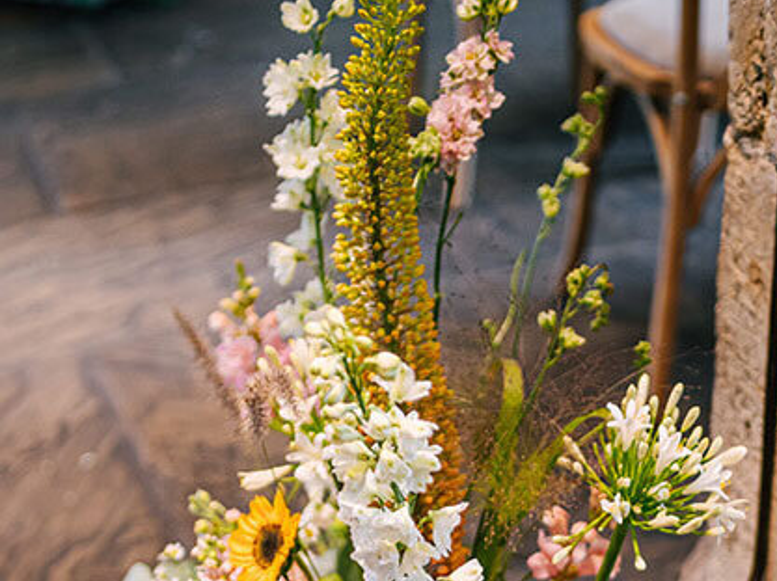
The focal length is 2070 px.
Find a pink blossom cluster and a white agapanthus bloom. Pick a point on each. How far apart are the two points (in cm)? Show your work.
Pink blossom cluster: pixel (466, 97), depth ≈ 144.4 cm
White agapanthus bloom: pixel (656, 468), depth ≈ 139.7 cm
Difference across the image ≈ 29.0 cm
Depth difference = 144.4 - 139.7 = 4.7 cm
Straight-line distance = √(difference across the image² + depth difference²) = √(29.0² + 4.7²) = 29.4 cm
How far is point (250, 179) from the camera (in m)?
3.38
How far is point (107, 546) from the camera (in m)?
2.40
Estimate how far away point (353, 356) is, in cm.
138.5
